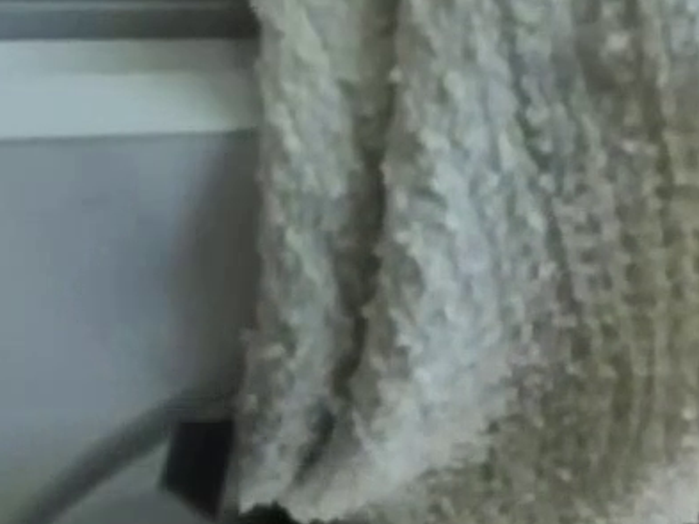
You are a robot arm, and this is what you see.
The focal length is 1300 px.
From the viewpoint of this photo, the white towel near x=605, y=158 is 14.3 centimeters away.
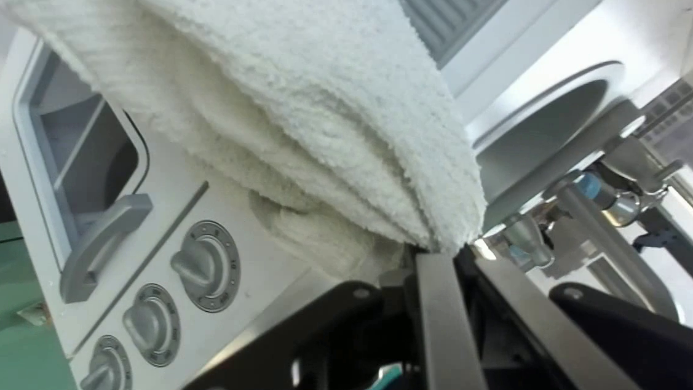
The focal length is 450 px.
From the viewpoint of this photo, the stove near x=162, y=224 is 31.5 centimeters away.
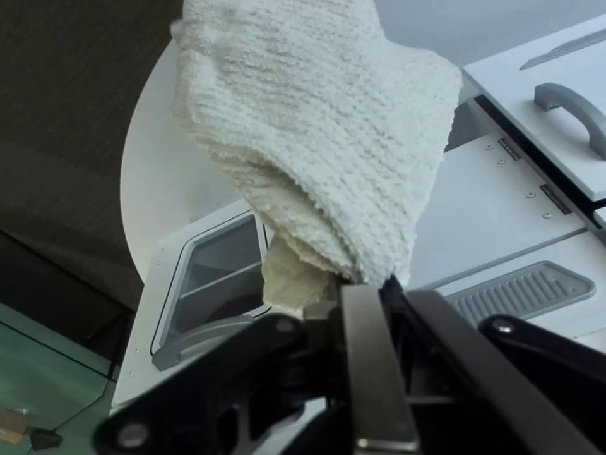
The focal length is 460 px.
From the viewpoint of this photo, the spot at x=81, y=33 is 127.2 centimeters away.
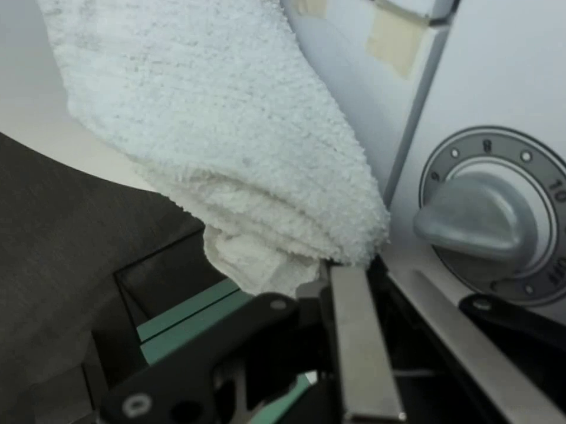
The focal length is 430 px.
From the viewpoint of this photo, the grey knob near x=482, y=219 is 13.3 centimeters away.
